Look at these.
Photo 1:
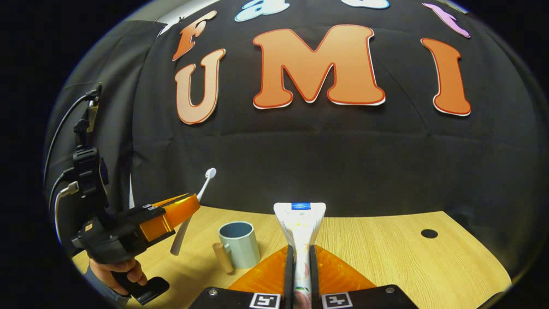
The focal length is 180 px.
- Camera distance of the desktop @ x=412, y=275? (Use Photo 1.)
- 0.183 meters.
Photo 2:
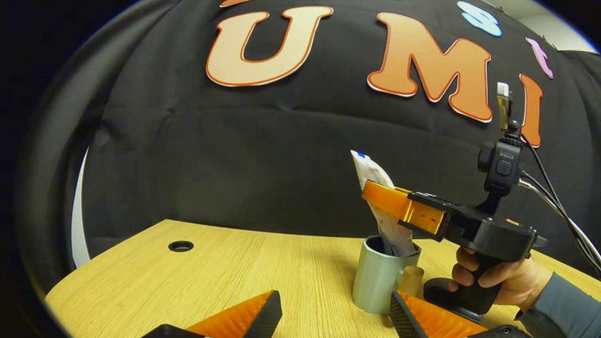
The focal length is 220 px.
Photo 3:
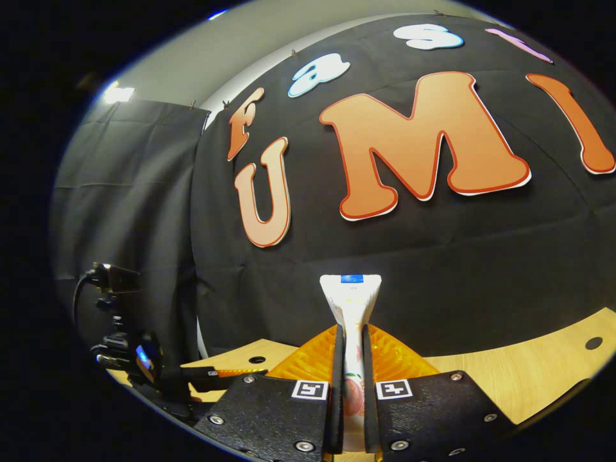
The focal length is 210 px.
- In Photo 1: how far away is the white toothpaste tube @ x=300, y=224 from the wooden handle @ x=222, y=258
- 0.237 meters.
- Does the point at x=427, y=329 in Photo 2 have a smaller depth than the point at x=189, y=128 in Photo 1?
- Yes.
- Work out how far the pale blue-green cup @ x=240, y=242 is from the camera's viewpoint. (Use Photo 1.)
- 0.291 meters.
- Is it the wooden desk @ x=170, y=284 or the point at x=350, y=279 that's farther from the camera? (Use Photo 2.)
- The point at x=350, y=279.
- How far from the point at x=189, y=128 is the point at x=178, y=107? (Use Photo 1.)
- 0.137 meters.
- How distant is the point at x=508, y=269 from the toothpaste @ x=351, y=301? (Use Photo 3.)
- 0.323 meters.
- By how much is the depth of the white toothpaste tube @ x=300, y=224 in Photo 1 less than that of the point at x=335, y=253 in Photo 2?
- 0.279 meters.
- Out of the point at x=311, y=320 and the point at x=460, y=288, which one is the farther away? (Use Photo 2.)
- The point at x=311, y=320.
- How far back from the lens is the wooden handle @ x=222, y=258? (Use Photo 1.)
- 0.269 meters.
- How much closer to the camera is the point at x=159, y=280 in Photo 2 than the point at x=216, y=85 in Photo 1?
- 0.310 meters.
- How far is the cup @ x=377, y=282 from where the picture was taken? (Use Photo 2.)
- 0.215 meters.
